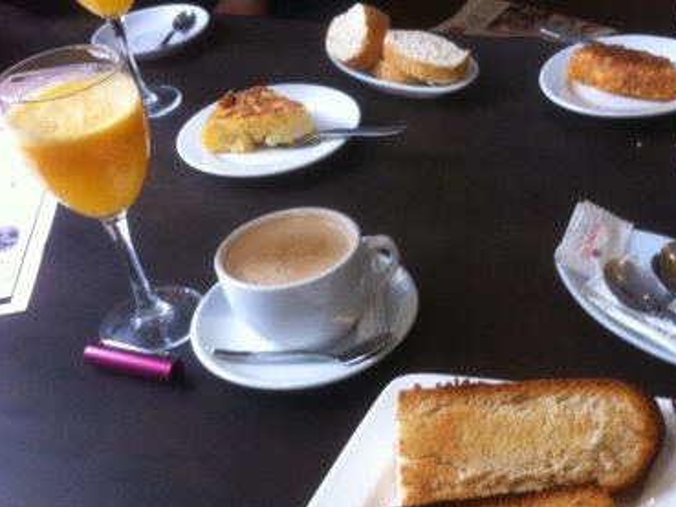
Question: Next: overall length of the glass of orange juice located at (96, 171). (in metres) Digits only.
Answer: 0.193

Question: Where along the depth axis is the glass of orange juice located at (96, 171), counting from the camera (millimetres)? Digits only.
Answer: 715

